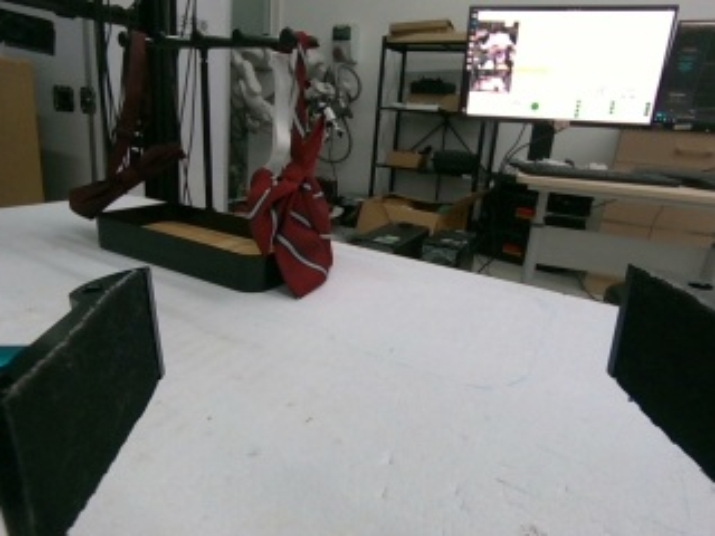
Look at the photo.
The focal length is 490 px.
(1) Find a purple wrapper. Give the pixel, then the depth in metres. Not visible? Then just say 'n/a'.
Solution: n/a
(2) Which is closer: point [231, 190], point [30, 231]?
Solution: point [30, 231]
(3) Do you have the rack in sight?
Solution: yes
